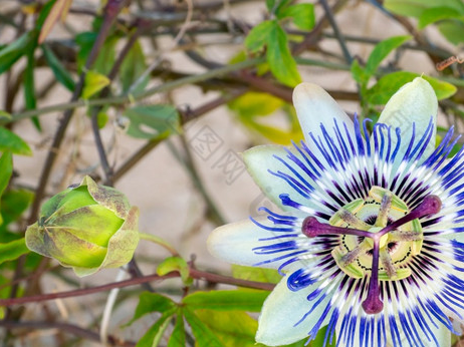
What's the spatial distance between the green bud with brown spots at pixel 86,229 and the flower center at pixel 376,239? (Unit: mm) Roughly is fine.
69mm.
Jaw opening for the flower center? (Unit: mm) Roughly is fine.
22mm.
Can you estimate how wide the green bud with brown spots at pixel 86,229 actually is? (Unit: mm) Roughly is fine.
23mm.
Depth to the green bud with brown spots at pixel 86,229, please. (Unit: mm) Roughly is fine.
285mm.
